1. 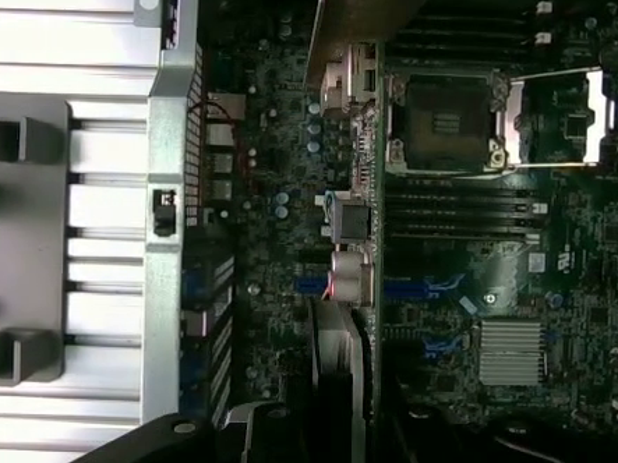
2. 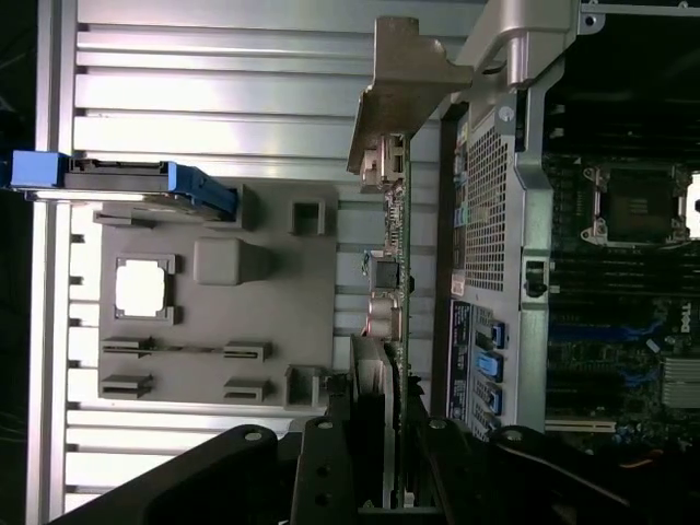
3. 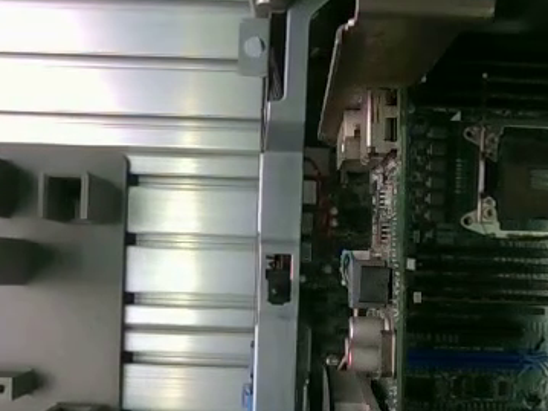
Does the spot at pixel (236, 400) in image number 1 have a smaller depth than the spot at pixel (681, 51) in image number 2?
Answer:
No.
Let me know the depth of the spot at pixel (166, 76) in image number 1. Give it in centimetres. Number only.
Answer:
24.1
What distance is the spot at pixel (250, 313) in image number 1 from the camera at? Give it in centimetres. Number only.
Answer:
38.5
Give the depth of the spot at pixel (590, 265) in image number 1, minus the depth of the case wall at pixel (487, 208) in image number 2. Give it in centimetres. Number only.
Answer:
8.7
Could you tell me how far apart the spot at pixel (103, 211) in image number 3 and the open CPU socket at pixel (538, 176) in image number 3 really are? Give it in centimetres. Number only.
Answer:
27.8
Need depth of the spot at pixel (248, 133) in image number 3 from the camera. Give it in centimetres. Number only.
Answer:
41.0
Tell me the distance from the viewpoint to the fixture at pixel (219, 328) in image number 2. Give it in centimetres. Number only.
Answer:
39.8
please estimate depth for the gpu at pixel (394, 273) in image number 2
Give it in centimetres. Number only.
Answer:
14.0
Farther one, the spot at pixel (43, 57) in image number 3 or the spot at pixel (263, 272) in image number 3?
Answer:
spot at pixel (43, 57) in image number 3
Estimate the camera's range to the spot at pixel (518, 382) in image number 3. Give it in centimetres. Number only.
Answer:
36.2
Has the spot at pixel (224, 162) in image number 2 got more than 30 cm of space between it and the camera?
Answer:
Yes.
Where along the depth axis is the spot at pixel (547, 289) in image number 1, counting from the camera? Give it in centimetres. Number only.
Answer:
38.4
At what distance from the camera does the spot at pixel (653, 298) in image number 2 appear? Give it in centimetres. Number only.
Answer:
38.4
